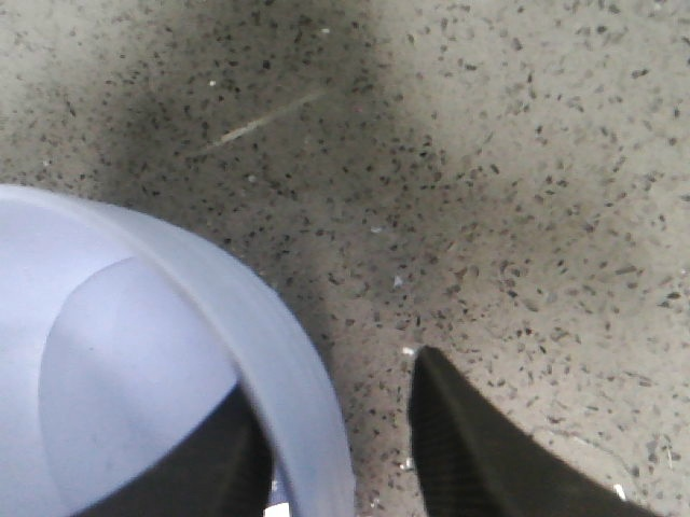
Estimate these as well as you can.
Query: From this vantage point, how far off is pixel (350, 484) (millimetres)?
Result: 122 millimetres
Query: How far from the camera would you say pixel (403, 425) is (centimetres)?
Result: 16.0 centimetres
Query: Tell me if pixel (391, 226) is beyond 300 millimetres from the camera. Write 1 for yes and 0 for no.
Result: 0
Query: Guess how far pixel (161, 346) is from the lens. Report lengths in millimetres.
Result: 172 millimetres
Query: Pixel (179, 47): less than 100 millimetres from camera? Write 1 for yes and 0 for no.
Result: 0
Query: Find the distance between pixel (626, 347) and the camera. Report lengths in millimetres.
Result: 138 millimetres
